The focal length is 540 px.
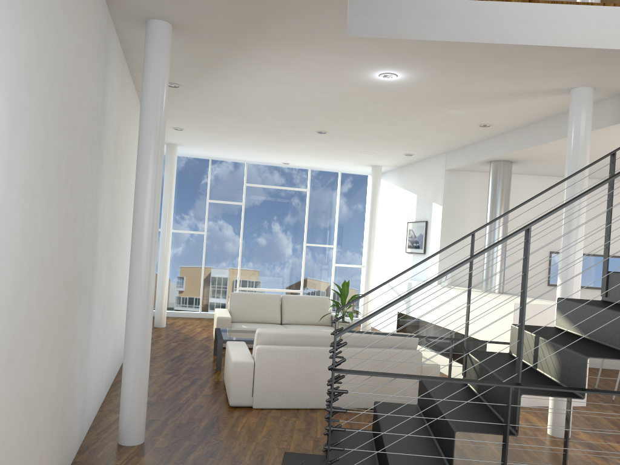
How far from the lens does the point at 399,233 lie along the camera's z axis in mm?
7549

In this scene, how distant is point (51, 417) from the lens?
222 cm

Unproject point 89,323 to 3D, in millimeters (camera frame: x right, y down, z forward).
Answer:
(-1235, 433, 3013)

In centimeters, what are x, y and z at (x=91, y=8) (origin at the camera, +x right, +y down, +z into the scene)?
(-101, -110, 248)

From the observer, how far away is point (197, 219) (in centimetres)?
812

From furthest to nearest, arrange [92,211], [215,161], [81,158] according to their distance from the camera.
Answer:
[215,161] > [92,211] > [81,158]

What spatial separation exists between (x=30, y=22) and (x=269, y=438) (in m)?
2.57

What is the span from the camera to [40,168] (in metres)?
1.82

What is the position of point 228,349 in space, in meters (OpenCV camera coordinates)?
(-0.64, 0.81, 4.25)

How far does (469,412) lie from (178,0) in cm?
246

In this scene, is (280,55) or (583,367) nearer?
(583,367)

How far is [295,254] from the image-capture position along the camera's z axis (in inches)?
334

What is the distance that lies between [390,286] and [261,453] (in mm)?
4163

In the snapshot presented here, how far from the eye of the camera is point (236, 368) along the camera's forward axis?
3.82 m

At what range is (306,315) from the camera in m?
6.61

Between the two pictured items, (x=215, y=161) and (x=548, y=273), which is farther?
(x=215, y=161)

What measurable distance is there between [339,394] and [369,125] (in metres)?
3.57

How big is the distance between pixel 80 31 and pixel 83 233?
93 cm

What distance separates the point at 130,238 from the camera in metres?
4.90

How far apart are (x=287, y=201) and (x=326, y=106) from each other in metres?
3.86

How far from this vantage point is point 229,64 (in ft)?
12.1

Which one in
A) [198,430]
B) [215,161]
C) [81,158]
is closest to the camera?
[81,158]

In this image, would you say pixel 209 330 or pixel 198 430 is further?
pixel 209 330
